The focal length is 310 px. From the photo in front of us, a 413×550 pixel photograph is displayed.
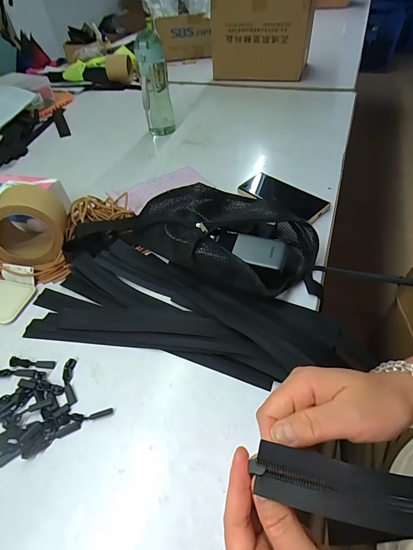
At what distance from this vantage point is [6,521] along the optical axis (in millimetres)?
286

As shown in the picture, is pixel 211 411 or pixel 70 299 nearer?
pixel 211 411

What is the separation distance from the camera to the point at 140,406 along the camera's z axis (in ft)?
1.144

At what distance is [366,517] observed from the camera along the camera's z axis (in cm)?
18.6

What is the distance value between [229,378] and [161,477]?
0.121m

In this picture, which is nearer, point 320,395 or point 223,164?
point 320,395

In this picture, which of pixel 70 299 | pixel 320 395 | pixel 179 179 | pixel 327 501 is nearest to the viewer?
pixel 327 501

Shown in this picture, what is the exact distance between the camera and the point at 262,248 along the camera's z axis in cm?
43.1

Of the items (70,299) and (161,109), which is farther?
(161,109)

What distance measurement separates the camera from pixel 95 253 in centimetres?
47.6

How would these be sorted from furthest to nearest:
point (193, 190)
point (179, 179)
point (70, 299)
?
point (179, 179) > point (193, 190) > point (70, 299)

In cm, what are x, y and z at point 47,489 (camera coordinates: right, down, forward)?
(-15.6, 21.0, 30.1)

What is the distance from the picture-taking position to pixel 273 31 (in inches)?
35.37

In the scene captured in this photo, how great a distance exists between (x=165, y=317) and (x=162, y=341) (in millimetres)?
35

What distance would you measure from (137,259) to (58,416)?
241 millimetres

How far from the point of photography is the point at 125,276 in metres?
0.467

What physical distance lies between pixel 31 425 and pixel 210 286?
0.879 feet

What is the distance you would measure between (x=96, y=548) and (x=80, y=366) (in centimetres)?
17.9

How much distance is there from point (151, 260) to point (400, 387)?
1.211 feet

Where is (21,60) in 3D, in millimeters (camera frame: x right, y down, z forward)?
(-1049, -1216, 1747)

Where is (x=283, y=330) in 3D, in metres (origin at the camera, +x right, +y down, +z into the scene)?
(0.097, 0.071, 0.389)

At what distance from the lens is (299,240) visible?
50.4 cm

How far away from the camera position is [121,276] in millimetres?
465
